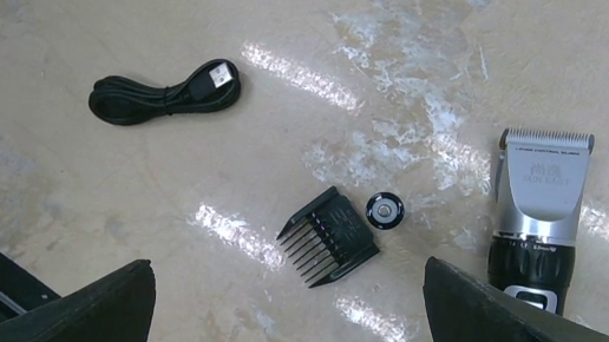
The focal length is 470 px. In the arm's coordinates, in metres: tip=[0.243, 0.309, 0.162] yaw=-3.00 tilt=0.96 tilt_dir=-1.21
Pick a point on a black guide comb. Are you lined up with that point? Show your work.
Black guide comb: at (326, 238)
Going straight down, the gripper lands at: (358, 254)
Error right in the image ≈ -0.020 m
Error up in the image ≈ 0.010 m
Image right, in the arm's axes = (cos(yaw), sin(yaw)) = (cos(-3.00), sin(-3.00)) = (-0.990, -0.141)
Image up, in the arm's axes = (-sin(yaw), cos(yaw)) = (0.141, -0.990)
Move = error right * image right + error up * image up = -0.020 * (-0.990, -0.141) + 0.010 * (0.141, -0.990) = (0.021, -0.007) m
Target = tip + move = (0.243, 0.309) + (0.021, -0.007) = (0.264, 0.302) m
Distance to move = sqrt(0.021^2 + (-0.007)^2) = 0.022 m
Lined up (within 0.02 m)? 0.022 >= 0.02, so no
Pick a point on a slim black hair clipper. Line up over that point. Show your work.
Slim black hair clipper: at (541, 173)
Going straight down, the gripper lands at: (358, 254)
Error right in the image ≈ 0.097 m
Error up in the image ≈ 0.042 m
Image right, in the arm's axes = (cos(yaw), sin(yaw)) = (cos(-3.00), sin(-3.00)) = (-0.990, -0.141)
Image up, in the arm's axes = (-sin(yaw), cos(yaw)) = (0.141, -0.990)
Move = error right * image right + error up * image up = 0.097 * (-0.990, -0.141) + 0.042 * (0.141, -0.990) = (-0.090, -0.055) m
Target = tip + move = (0.243, 0.309) + (-0.090, -0.055) = (0.153, 0.254) m
Distance to move = sqrt((-0.090)^2 + (-0.055)^2) = 0.105 m
Lined up to begin with (within 0.02 m)? 0.105 >= 0.02, so no
